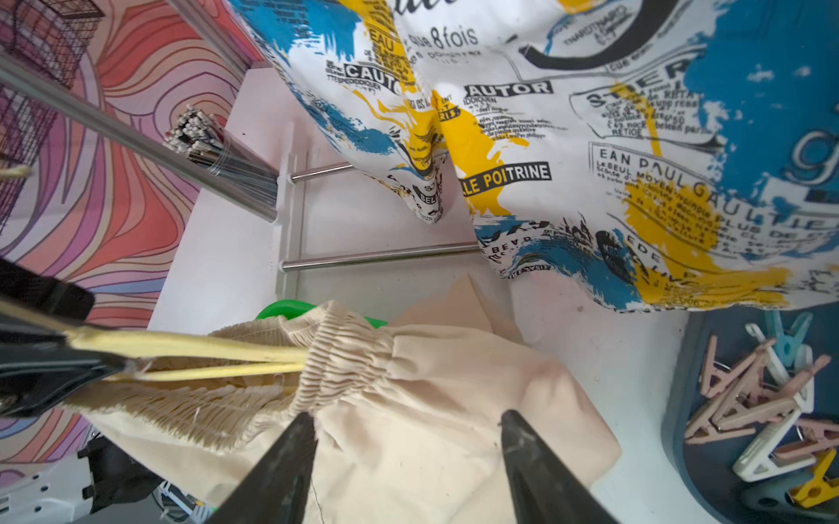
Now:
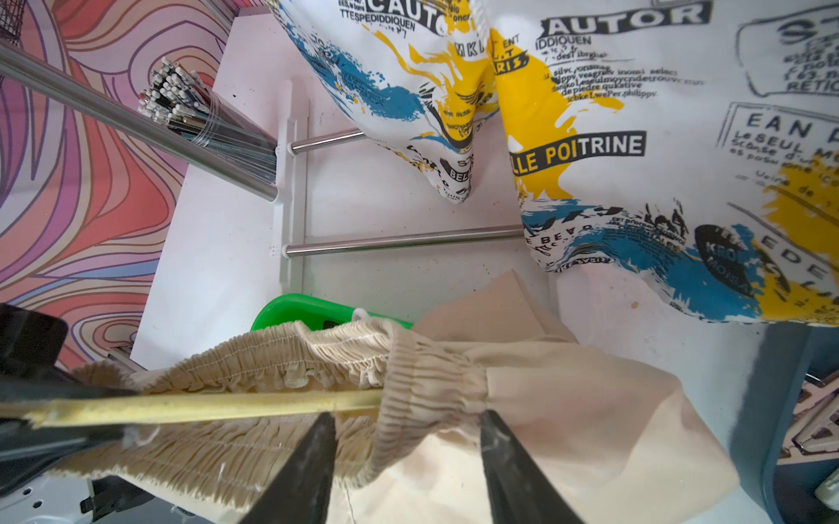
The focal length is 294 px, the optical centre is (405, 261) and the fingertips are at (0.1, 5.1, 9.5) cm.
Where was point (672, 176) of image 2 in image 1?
[572, 194]
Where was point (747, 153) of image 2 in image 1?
[606, 176]
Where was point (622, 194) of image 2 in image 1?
[545, 209]
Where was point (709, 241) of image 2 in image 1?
[604, 243]
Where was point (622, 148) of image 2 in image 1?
[536, 174]
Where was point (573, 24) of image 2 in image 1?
[482, 90]
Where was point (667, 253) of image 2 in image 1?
[585, 257]
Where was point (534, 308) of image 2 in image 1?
[487, 309]
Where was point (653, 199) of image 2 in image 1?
[566, 213]
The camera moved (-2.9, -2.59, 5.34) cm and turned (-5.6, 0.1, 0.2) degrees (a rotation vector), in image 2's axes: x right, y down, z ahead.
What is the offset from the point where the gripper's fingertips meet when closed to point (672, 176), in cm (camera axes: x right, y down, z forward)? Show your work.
Match in image 1: (572, 194)
Lens distortion: small
Corrected for the turn = (572, 194) rotated by (5.6, -0.1, -0.2) degrees = (576, 162)
Disparity in x = 576 − 672 = -96 px
Pixels from centre = 576 − 405 = 171 px
Depth = (focal length × move right − pixels from centre × move ahead) / disparity = (294 × (-2.9) − 171 × 5.34) / (-96) = (-852.6 − 913.14) / (-96) = -1765.74 / (-96) = 18.4 cm
Right of the camera ≈ 16.8 cm
Down from the camera ≈ -5.0 cm
From the fingertips = (right, down, depth) − fingertips = (16.8, -5.0, 18.4) − (0.1, 5.1, 9.5) = (16.7, -10.1, 8.9) cm
Between the fingers? no
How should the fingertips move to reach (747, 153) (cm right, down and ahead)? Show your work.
Match in image 1: (606, 176)
Lens distortion: small
Corrected for the turn = (606, 176) rotated by (5.6, -0.1, -0.2) degrees = (612, 143)
Disparity in x = 612 − 747 = -135 px
Pixels from centre = 612 − 405 = 207 px
Depth = (focal length × move right − pixels from centre × move ahead) / disparity = (294 × (-2.9) − 207 × 5.34) / (-135) = (-852.6 − 1105.38) / (-135) = -1957.98 / (-135) = 14.5 cm
Right of the camera ≈ 16.9 cm
Down from the camera ≈ -5.0 cm
From the fingertips = (right, down, depth) − fingertips = (16.9, -5.0, 14.5) − (0.1, 5.1, 9.5) = (16.8, -10.1, 5.0) cm
Between the fingers? no
